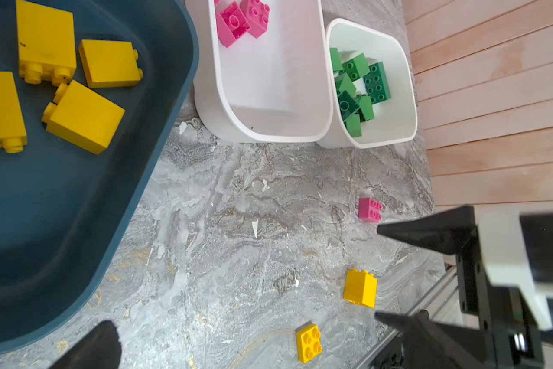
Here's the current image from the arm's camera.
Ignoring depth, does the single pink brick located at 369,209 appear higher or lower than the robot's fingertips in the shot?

higher

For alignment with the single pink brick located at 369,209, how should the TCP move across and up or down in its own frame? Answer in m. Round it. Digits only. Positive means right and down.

(+0.18, +0.18)

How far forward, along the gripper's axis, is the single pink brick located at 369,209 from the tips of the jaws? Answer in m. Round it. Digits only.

0.32

